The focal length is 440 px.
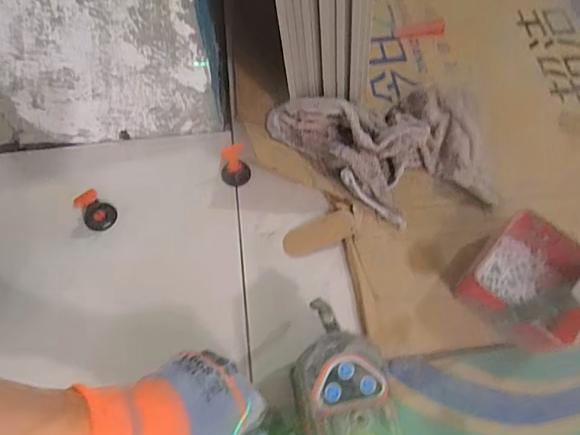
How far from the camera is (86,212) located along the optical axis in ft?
1.500

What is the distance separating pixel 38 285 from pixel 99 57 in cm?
23.4

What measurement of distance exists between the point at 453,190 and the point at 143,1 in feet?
1.174

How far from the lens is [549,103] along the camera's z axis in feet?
1.780

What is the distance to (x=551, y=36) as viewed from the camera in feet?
1.930

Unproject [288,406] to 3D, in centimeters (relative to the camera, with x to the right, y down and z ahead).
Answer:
(-0.2, 16.9, 39.6)

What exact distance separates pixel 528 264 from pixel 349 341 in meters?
0.238

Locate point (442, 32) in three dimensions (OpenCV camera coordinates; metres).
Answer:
(0.200, -0.243, 0.580)

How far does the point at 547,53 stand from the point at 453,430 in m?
0.483

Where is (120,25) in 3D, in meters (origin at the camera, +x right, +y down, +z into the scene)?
(-0.149, -0.168, 0.390)

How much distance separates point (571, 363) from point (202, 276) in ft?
1.191

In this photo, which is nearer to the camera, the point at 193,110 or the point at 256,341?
the point at 256,341

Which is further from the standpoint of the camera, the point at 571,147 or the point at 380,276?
the point at 571,147

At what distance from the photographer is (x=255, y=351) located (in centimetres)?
42.1

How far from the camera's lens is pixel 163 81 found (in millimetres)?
456

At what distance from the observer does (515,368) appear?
412 millimetres

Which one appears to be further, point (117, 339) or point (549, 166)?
point (549, 166)

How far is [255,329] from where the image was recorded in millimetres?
431

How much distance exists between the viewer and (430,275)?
1.470 feet

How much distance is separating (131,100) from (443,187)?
35.1cm

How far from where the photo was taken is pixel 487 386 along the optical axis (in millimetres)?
404

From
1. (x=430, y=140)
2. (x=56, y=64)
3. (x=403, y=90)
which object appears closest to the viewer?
(x=56, y=64)

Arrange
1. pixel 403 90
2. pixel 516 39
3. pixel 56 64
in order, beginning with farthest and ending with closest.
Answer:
pixel 516 39
pixel 403 90
pixel 56 64
